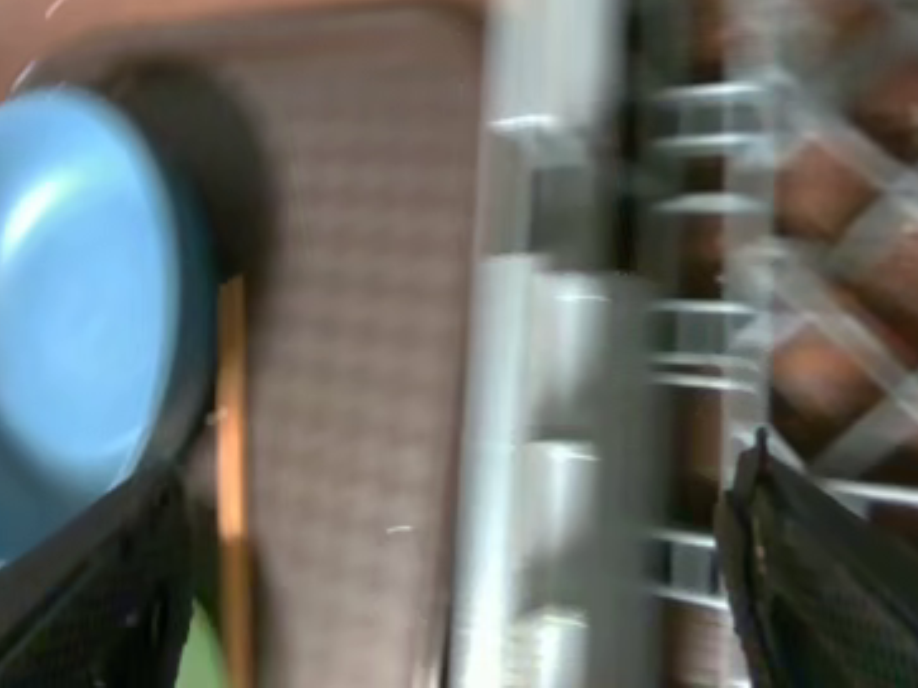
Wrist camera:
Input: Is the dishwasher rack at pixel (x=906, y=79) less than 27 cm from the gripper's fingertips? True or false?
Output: True.
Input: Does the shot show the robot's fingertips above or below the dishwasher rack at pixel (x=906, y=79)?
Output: Below.
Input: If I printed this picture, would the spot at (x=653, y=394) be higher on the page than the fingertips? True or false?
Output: True.
